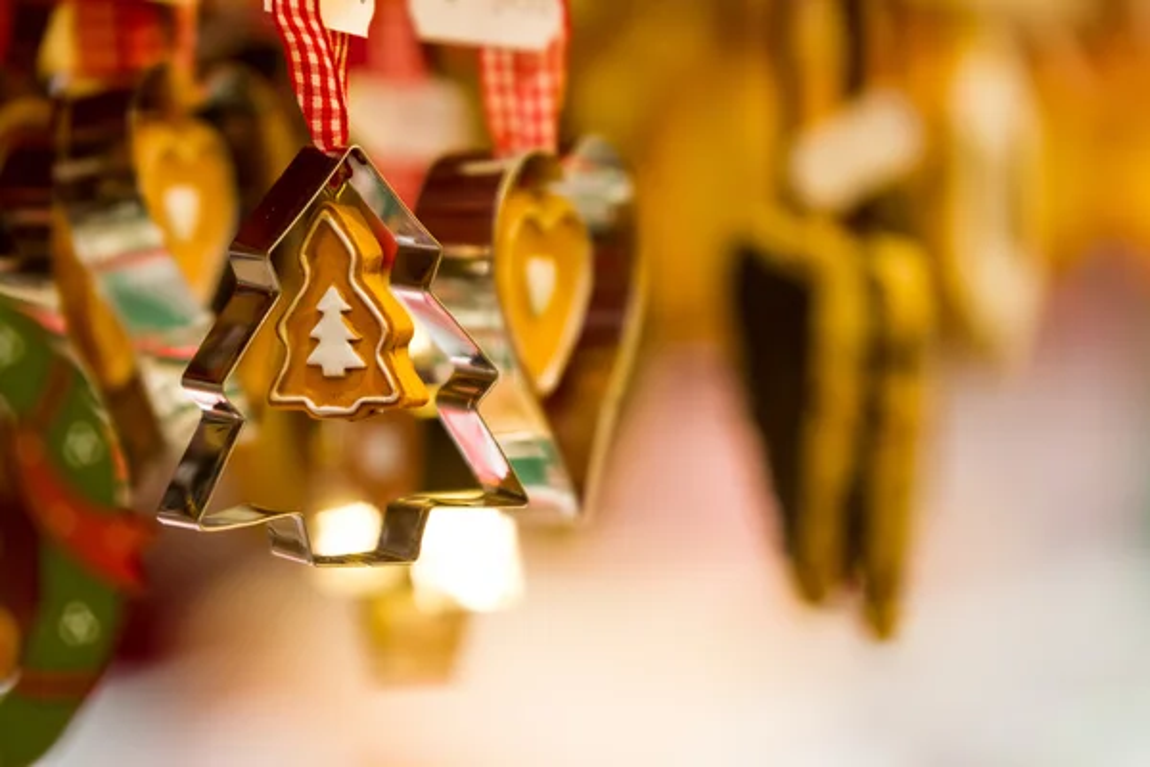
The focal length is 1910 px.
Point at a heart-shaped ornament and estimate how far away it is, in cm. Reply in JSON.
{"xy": [543, 280], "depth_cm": 42.2}
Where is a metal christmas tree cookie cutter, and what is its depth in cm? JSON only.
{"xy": [259, 305], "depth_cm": 35.2}
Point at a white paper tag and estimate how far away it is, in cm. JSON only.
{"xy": [857, 152], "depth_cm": 45.5}
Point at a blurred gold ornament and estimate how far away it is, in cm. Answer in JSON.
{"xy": [894, 422], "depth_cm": 44.9}
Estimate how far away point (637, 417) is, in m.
0.47
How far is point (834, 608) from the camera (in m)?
0.47
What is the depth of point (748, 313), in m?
0.46
